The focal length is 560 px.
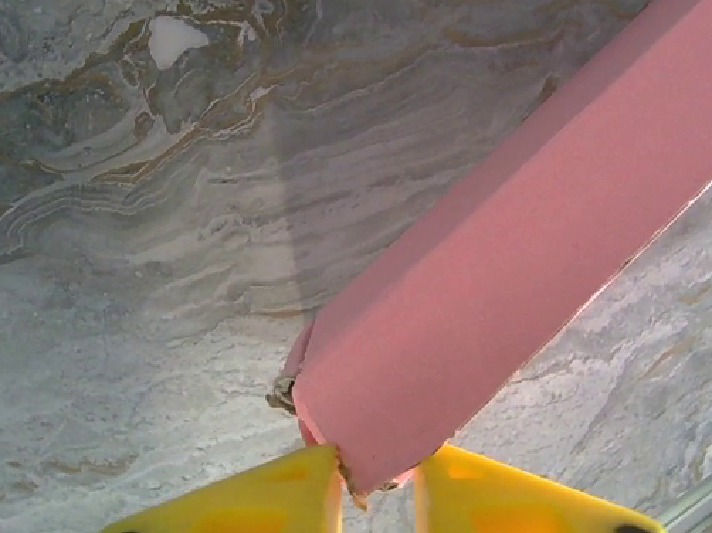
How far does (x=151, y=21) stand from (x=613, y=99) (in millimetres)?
180

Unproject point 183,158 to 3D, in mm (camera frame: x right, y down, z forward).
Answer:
(-66, -42, 214)

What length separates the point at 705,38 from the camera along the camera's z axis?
0.090 m

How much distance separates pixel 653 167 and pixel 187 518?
8.3 centimetres

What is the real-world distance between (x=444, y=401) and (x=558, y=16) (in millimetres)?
206

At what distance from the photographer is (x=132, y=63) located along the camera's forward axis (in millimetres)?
208

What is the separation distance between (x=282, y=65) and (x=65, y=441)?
6.70 inches

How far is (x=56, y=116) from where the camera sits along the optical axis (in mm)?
207

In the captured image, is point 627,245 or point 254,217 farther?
point 254,217

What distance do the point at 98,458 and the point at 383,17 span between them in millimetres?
209

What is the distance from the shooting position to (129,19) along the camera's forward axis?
0.677 feet

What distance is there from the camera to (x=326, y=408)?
0.085m

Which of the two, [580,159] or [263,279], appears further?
[263,279]

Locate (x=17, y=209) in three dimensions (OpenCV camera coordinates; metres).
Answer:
(-0.126, -0.021, 0.208)

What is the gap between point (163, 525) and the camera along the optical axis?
0.065 metres

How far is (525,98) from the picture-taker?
23.1 cm

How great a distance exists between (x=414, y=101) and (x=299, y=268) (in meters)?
0.082

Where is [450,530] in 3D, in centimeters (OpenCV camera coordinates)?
(1.1, 3.0, 6.3)

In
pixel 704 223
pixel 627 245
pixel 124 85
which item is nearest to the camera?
pixel 627 245

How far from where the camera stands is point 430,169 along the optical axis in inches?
8.99

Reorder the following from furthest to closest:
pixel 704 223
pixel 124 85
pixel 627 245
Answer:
pixel 704 223 > pixel 124 85 > pixel 627 245

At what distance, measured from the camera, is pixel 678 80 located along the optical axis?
0.289 feet
